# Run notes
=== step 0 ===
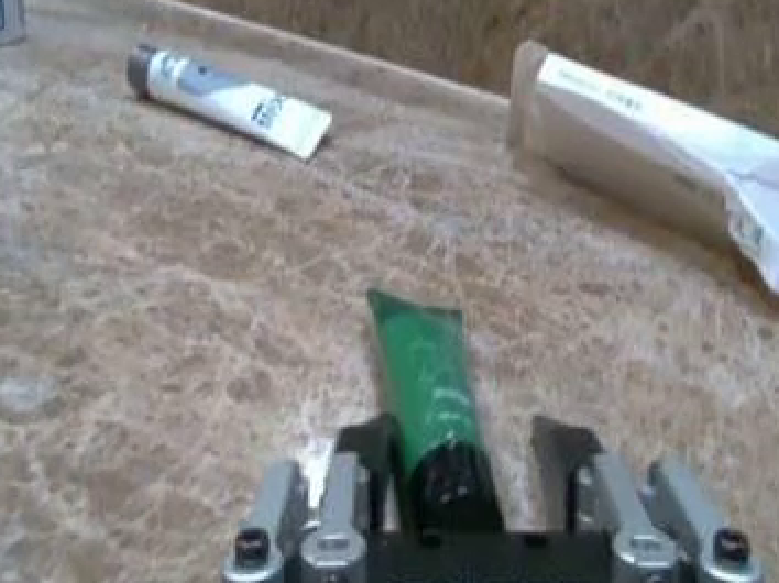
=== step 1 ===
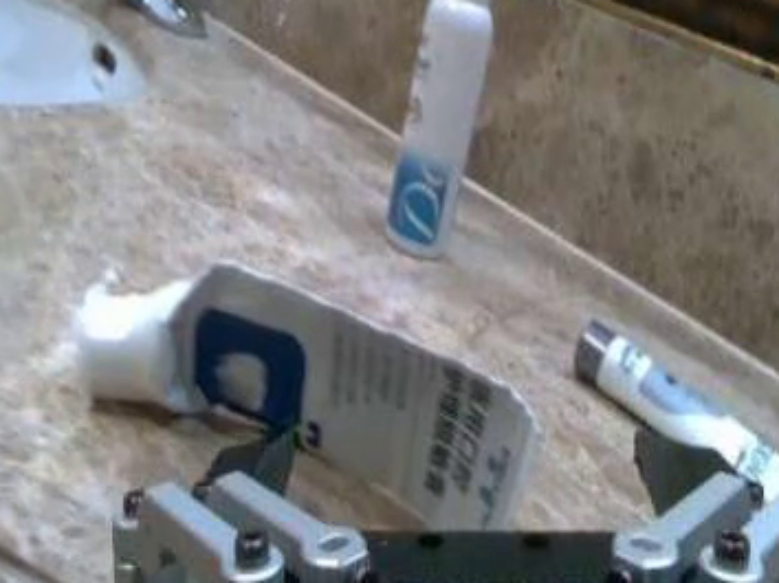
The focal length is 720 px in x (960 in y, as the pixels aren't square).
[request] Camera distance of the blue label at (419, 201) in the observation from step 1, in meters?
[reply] 0.407
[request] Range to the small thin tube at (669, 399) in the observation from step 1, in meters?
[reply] 0.327
